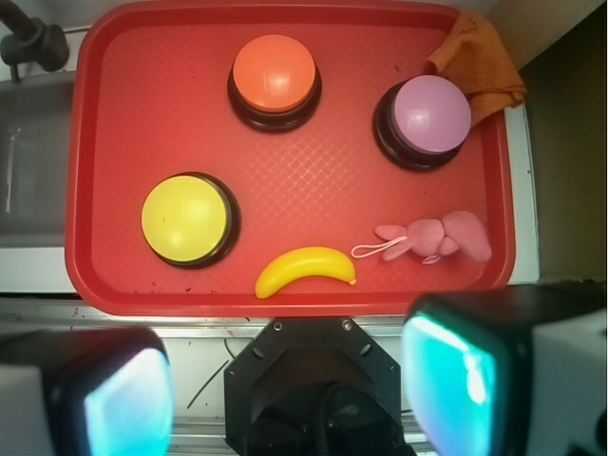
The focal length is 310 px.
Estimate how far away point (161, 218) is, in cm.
25.5
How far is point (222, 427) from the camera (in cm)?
28.4
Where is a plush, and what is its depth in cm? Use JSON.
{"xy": [438, 237], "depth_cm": 25.7}
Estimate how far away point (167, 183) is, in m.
0.259
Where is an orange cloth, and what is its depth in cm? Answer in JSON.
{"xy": [480, 66], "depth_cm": 25.6}
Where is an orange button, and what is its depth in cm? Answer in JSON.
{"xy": [275, 75], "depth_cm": 26.2}
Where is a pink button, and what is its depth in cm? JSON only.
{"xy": [430, 113], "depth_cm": 26.2}
